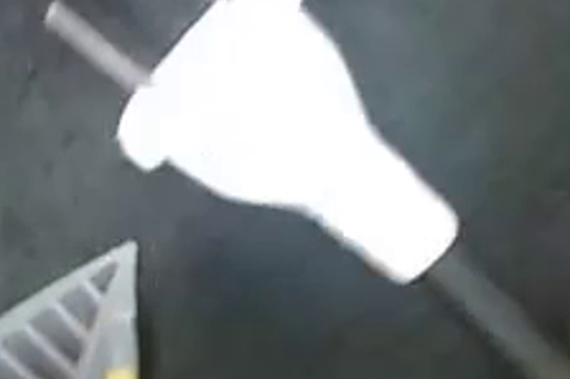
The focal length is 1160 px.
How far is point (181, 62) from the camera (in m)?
0.130
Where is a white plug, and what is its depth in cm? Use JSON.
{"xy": [250, 108], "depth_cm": 13.1}
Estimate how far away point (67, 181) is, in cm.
13.4
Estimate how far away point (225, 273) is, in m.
0.140
